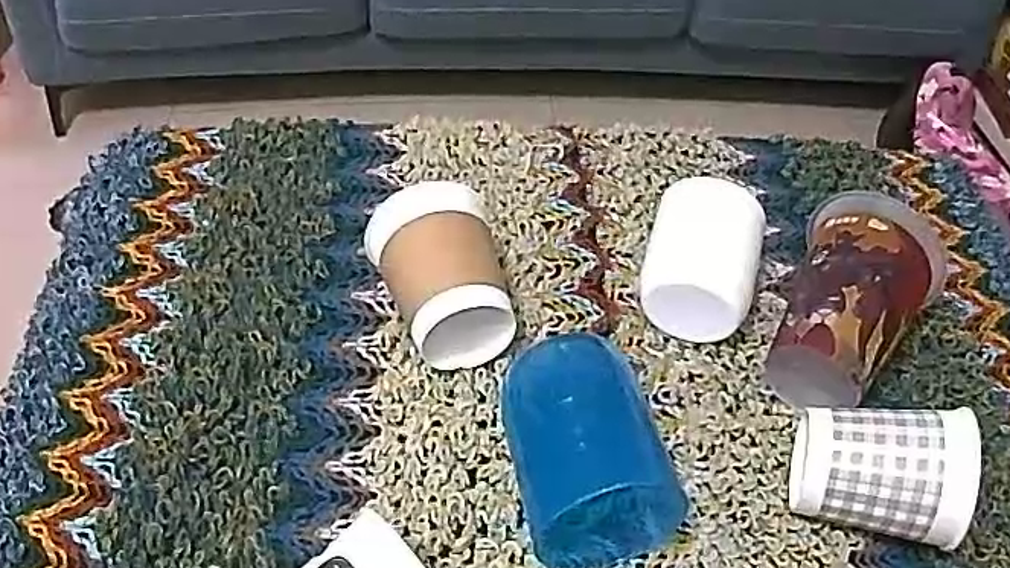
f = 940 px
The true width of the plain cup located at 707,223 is 6.2 cm.
